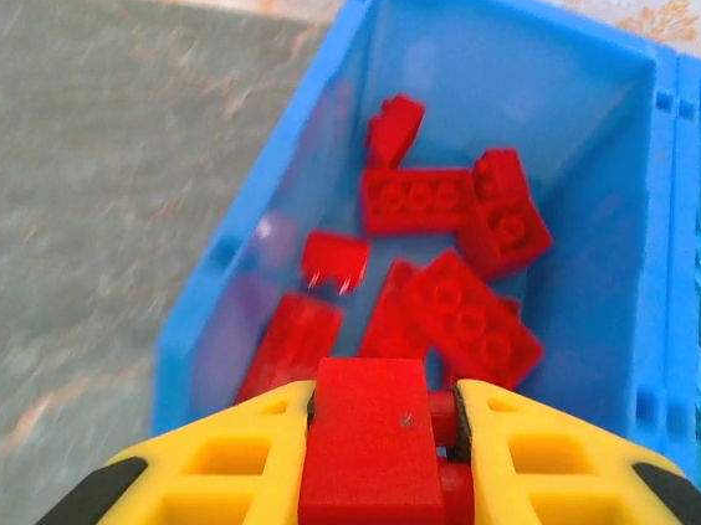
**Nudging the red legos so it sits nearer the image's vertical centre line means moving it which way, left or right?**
Left

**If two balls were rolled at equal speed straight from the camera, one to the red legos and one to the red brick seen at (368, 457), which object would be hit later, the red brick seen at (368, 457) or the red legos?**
The red legos

